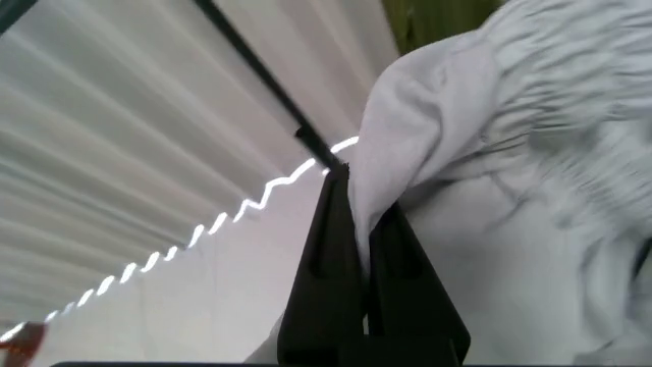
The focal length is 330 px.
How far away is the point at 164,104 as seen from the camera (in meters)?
1.228

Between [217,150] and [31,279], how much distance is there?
1363 millimetres

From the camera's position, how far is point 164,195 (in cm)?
153.7

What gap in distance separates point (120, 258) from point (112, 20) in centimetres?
131.2

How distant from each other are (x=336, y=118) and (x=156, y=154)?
0.780 meters

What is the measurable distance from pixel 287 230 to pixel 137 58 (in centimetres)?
88.2

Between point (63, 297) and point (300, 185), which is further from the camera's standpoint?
point (63, 297)

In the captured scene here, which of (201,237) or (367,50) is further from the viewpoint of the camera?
(201,237)

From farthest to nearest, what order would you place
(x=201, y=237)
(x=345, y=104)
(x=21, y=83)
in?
(x=201, y=237)
(x=345, y=104)
(x=21, y=83)

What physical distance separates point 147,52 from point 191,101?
22.4cm

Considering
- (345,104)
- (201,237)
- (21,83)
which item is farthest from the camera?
(201,237)

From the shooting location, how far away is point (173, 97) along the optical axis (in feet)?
4.001

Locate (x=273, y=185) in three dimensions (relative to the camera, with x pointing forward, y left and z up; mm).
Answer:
(1692, 258, 6)

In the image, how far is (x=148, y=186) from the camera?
1.471 meters

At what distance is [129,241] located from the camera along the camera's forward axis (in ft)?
5.601

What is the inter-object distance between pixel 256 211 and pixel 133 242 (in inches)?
26.55

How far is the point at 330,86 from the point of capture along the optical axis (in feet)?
4.409

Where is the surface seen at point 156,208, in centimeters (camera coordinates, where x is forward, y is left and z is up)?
(159.0, 81.2, -10.8)

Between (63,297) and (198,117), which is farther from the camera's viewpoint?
(63,297)

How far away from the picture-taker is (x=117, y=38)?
1.023 meters

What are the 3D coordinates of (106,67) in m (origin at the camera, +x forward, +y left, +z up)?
(1.076, 0.720, 0.392)

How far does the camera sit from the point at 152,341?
155.8cm

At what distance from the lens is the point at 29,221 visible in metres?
1.463
